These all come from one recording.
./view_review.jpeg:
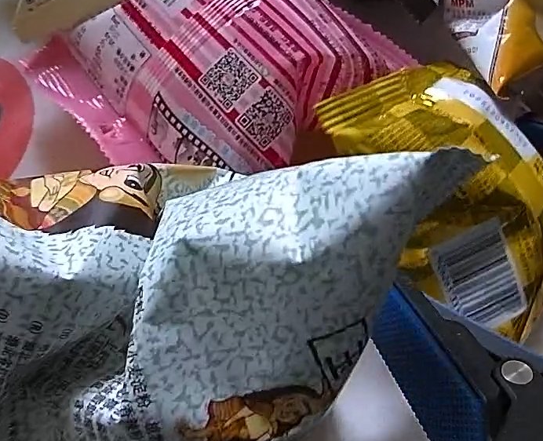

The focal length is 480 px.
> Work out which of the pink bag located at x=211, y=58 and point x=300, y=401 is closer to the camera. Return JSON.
{"value": "point x=300, y=401"}
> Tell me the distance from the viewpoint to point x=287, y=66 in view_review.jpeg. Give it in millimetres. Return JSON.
{"value_mm": 149}
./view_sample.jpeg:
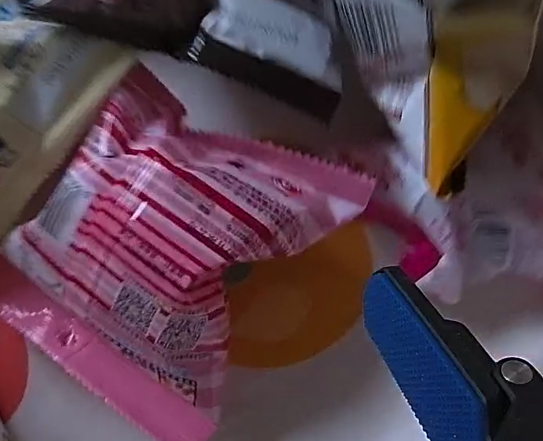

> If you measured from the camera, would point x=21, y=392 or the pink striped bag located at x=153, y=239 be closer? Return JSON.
{"value": "pink striped bag located at x=153, y=239"}
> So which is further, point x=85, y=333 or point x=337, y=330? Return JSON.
{"value": "point x=337, y=330"}
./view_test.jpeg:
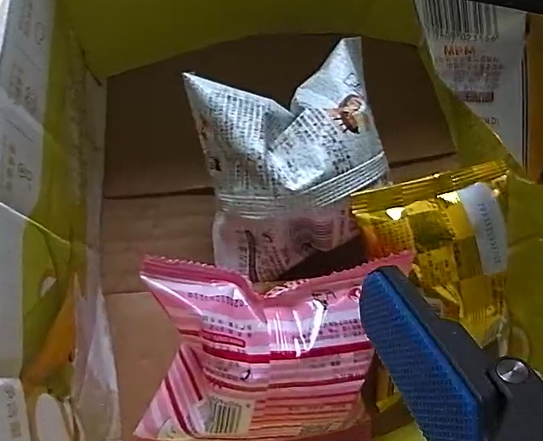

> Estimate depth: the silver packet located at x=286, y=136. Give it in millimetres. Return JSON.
{"value_mm": 216}
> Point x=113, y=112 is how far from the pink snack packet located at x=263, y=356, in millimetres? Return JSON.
{"value_mm": 183}
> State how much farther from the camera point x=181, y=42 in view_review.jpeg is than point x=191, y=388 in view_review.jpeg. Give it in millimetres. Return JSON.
{"value_mm": 73}
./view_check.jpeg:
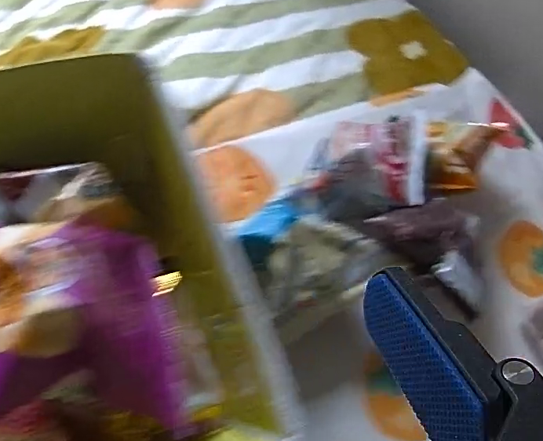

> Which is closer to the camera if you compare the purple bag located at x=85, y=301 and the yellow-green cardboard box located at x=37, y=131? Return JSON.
{"value": "purple bag"}
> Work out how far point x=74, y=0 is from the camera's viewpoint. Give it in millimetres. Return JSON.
{"value_mm": 914}
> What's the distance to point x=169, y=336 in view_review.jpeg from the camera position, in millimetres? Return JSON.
{"value_mm": 76}
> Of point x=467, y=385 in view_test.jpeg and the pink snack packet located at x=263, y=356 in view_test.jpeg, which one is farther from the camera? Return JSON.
{"value": "pink snack packet located at x=263, y=356 in view_test.jpeg"}
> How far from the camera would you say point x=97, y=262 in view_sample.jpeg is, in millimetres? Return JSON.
{"value_mm": 154}
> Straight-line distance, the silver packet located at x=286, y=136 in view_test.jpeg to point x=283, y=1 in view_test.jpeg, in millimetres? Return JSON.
{"value_mm": 123}
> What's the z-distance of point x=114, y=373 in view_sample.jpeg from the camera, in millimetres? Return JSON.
{"value_mm": 173}
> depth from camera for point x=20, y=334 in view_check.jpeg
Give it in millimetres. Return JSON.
{"value_mm": 200}
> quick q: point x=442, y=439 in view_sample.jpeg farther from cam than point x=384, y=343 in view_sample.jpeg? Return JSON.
{"value": false}
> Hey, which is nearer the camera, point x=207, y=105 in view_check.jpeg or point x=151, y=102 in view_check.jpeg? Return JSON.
{"value": "point x=151, y=102 in view_check.jpeg"}
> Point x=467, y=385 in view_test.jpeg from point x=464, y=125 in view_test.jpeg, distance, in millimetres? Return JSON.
{"value_mm": 239}
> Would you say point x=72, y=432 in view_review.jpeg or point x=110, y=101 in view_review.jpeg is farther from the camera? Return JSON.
{"value": "point x=110, y=101 in view_review.jpeg"}
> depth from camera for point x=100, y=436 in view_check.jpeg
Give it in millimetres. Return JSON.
{"value_mm": 291}
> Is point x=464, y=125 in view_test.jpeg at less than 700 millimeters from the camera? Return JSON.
{"value": true}
